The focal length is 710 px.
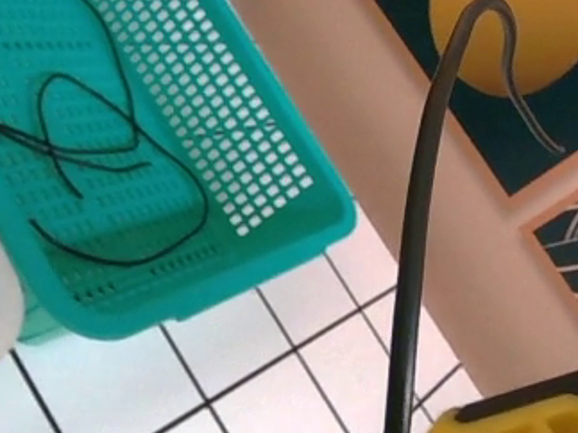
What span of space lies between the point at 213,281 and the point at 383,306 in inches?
11.70

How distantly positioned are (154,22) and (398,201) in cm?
33.5

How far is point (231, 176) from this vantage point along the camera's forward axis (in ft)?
1.871

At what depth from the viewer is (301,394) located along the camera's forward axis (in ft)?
1.784

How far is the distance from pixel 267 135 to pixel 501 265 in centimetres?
32.0

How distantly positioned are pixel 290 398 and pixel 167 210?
0.170m

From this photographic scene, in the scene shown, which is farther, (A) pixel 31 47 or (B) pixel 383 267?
(B) pixel 383 267

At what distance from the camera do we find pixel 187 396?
48.0cm

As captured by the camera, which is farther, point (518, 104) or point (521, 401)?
point (518, 104)

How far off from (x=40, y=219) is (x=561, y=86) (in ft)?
1.556

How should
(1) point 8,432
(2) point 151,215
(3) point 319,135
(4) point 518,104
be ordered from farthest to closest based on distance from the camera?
(3) point 319,135 > (4) point 518,104 > (2) point 151,215 > (1) point 8,432

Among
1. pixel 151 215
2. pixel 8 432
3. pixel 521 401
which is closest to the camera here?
pixel 521 401

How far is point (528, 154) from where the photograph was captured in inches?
27.17

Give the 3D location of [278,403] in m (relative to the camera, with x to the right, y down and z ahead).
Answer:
(-0.007, 0.138, 0.524)

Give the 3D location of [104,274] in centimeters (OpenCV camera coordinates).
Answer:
(-12.1, 3.9, 48.8)

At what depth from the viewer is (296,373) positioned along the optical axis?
1.812 feet

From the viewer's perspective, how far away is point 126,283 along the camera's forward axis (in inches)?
19.54

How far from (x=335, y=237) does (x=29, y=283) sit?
8.80 inches

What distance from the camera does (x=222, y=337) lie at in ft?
1.728

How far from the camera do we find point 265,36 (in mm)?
849

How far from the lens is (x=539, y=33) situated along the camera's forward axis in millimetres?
660

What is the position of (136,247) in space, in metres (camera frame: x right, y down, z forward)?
(-0.106, 0.022, 0.517)

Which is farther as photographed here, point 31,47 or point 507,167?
point 507,167
